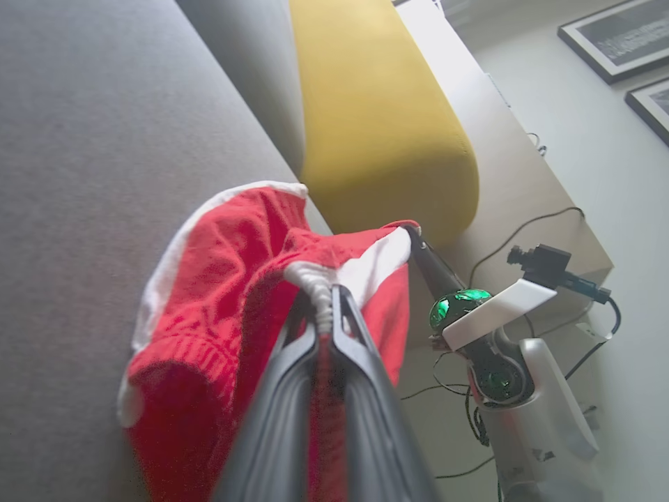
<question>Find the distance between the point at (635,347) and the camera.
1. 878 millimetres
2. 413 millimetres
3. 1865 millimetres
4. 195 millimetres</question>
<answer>1. 878 millimetres</answer>
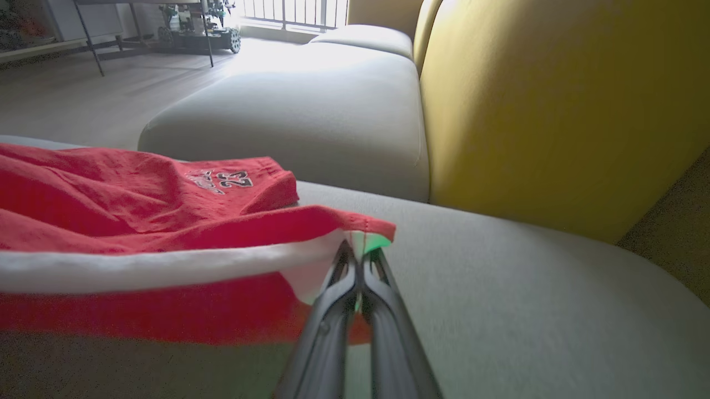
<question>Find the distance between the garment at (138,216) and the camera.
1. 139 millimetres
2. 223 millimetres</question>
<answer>2. 223 millimetres</answer>
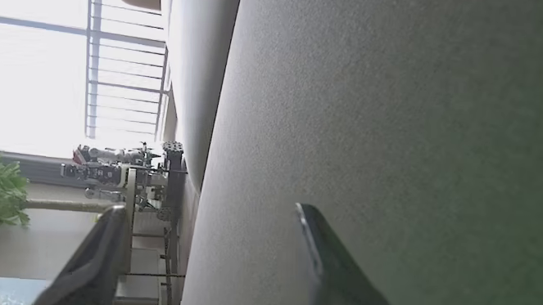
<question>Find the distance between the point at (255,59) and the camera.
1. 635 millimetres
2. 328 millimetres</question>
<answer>2. 328 millimetres</answer>
